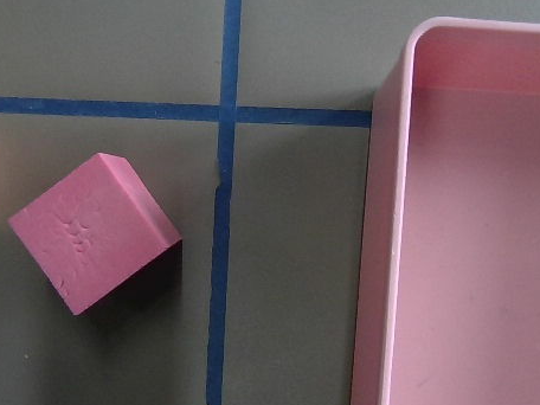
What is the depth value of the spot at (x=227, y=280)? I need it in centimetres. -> 33.8 cm.
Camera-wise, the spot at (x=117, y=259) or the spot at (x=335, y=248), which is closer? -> The spot at (x=117, y=259).
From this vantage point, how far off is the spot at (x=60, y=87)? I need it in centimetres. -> 33.0 cm.
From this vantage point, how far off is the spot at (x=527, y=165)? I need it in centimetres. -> 33.6 cm.
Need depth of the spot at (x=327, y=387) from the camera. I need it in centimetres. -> 34.3 cm.
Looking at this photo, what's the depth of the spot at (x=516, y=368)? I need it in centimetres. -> 34.2 cm.
